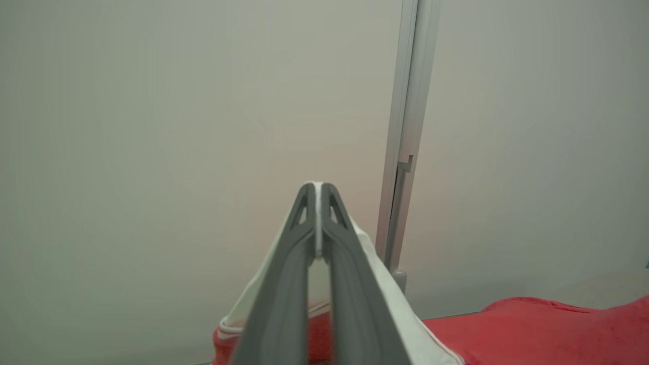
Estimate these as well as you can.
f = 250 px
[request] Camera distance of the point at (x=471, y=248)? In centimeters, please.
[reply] Close to 58.3 centimeters.
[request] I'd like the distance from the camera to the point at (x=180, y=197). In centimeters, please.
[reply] Roughly 38.5 centimeters from the viewpoint.
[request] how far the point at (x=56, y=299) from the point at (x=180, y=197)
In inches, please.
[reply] Looks like 11.1 inches.
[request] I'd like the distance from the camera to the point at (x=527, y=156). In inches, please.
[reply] Roughly 21.1 inches.
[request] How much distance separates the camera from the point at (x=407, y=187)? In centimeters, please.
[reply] The camera is 49.0 centimeters from the point at (x=407, y=187).
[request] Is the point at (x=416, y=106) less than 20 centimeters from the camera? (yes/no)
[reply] no
